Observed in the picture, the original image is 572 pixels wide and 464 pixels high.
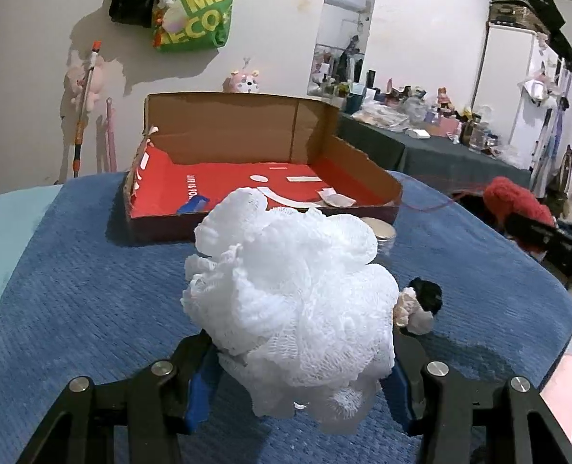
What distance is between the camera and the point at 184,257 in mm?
303

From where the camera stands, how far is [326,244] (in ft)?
0.29

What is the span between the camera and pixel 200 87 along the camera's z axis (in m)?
1.21

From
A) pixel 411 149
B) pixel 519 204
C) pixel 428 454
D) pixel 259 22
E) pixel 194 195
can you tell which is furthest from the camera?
pixel 259 22

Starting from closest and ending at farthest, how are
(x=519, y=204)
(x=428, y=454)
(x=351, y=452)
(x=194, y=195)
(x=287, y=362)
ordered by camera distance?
(x=428, y=454)
(x=287, y=362)
(x=351, y=452)
(x=519, y=204)
(x=194, y=195)

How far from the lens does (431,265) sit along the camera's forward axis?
356 millimetres

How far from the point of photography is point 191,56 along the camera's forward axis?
1.11m

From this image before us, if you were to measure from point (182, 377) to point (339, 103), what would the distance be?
1511 mm

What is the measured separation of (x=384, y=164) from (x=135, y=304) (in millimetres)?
994

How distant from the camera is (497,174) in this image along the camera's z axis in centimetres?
120.4

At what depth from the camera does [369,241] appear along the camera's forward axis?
98mm

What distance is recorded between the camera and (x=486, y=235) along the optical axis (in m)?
0.46

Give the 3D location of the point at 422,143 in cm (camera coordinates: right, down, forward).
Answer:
(54.3, -35.6, 105.6)

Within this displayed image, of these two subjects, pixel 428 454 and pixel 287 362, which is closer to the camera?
pixel 428 454

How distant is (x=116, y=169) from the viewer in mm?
1242

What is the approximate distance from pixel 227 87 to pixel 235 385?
131.7 cm

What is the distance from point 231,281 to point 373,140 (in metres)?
1.14

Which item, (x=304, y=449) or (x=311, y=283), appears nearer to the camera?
(x=311, y=283)

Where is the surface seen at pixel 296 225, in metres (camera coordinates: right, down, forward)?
(0.003, -0.002, 0.085)

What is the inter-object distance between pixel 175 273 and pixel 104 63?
1260 mm

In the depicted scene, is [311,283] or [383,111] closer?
[311,283]

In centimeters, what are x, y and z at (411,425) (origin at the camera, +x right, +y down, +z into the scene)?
(3.2, 5.0, 6.0)

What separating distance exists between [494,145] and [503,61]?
77.0 centimetres
